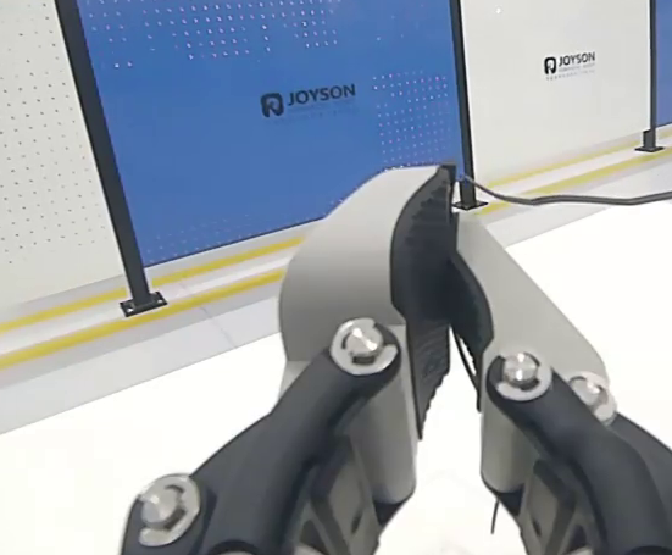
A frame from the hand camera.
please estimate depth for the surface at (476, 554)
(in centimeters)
around 29.0 centimeters
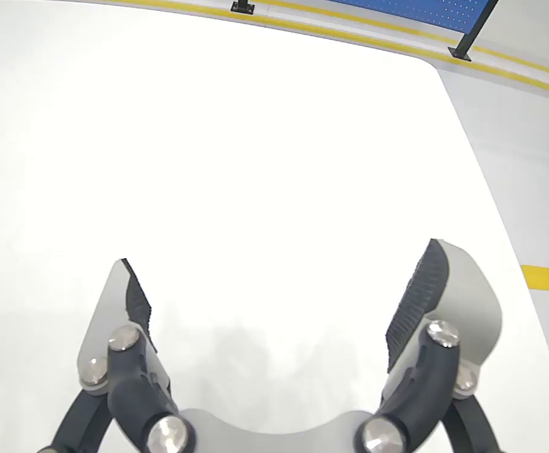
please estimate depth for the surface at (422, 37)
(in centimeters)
around 186.1 centimeters
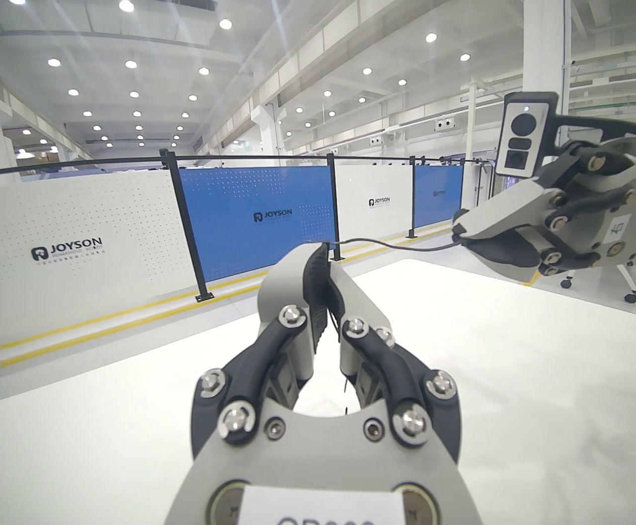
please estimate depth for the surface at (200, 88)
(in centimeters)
around 485.4 centimeters
